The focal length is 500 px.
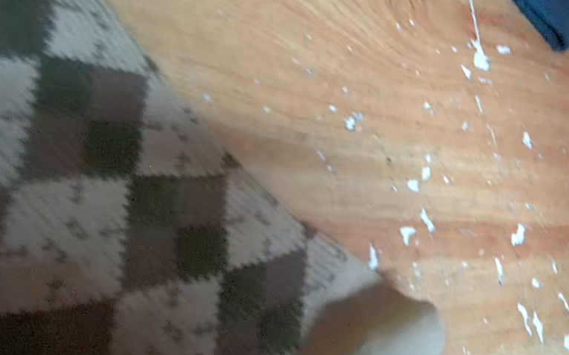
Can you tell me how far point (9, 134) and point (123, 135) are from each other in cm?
2.2

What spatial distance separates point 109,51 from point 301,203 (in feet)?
0.211

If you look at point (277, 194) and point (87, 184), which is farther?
point (277, 194)

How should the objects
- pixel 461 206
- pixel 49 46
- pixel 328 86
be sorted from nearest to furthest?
pixel 49 46
pixel 328 86
pixel 461 206

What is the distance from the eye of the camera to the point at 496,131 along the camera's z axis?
20.4 cm

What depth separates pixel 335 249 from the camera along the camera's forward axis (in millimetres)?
155

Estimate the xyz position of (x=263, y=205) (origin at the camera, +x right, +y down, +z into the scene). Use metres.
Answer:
(-0.004, 0.007, 0.146)

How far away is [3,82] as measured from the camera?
0.119m

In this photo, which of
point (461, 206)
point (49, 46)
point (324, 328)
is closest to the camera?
point (49, 46)

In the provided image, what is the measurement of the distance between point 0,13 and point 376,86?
109mm

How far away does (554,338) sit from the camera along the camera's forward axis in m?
0.199

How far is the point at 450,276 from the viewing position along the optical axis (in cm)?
17.7

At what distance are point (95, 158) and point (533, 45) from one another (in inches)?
8.24

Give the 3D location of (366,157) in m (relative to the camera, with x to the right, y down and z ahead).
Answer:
(0.029, -0.006, 0.168)

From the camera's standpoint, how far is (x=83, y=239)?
12.6 centimetres

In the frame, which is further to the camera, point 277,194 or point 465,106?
point 465,106

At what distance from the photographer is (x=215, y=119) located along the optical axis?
0.146 meters

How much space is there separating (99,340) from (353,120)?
3.57 inches

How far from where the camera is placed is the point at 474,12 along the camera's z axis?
0.213 meters

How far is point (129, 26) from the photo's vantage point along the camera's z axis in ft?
0.458

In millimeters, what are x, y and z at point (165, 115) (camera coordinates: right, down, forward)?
(-29, -16, 137)

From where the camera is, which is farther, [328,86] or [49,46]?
[328,86]
